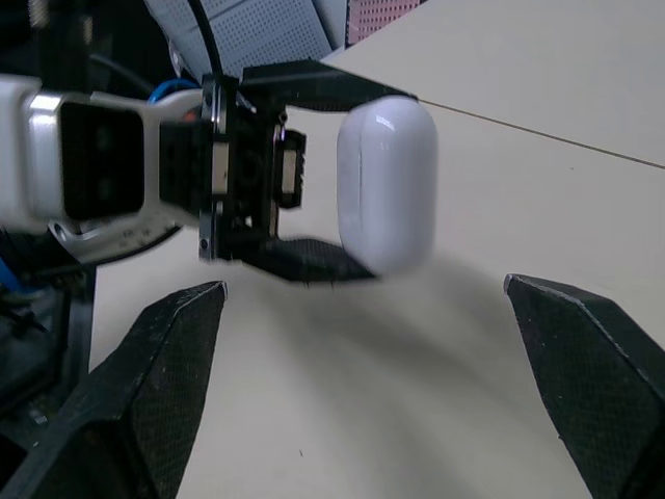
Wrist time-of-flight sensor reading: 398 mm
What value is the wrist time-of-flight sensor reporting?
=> 398 mm
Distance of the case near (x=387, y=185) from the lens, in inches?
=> approximately 3.8 inches
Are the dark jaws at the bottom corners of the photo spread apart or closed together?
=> They are spread apart, with nothing held between them.
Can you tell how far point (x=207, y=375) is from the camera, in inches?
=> approximately 3.5 inches
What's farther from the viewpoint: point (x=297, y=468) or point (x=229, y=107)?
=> point (x=297, y=468)
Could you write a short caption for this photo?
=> A robot gripper holds a small, glossy white rounded case above a pale tabletop.
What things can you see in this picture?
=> There is a robot arm with a black gripper, a glossy white rounded case, two dark jaws in the lower corners, some cables, a pale tabletop, and perforated grey and pink surfaces in the background.
